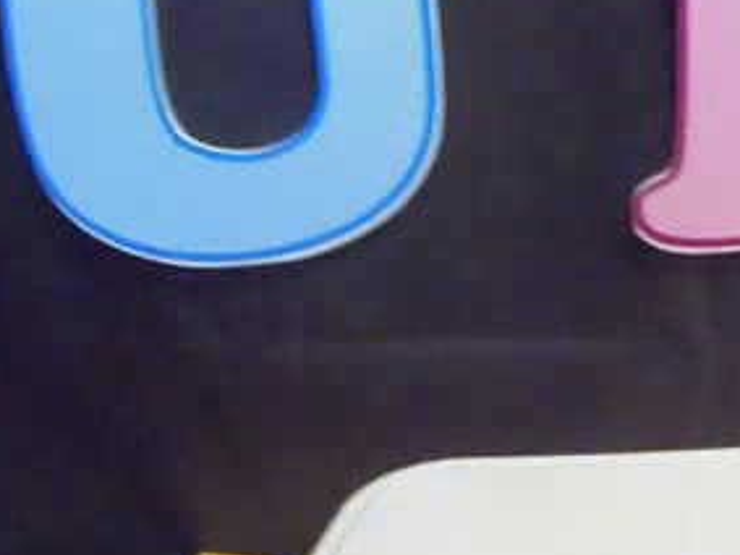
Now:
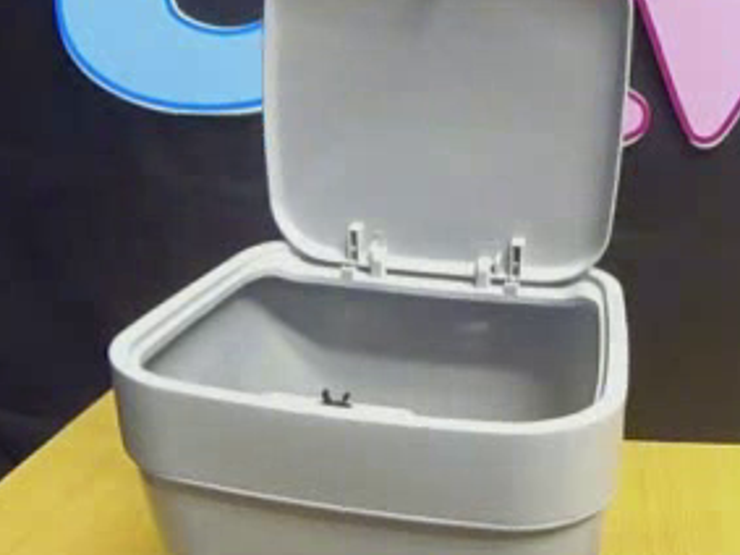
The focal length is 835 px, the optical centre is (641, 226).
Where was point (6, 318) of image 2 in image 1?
[58, 491]
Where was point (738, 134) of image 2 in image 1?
out of view
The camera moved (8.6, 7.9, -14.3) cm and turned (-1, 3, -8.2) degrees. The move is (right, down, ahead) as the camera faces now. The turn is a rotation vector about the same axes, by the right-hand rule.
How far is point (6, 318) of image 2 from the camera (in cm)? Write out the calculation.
Same point in image 1: (58, 491)
Lens distortion: too large to triangulate
Estimated depth ~ 67.1 cm
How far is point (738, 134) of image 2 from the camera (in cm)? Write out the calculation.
Same point in image 1: out of view, so can't triangulate
Estimated depth ~ 66.9 cm
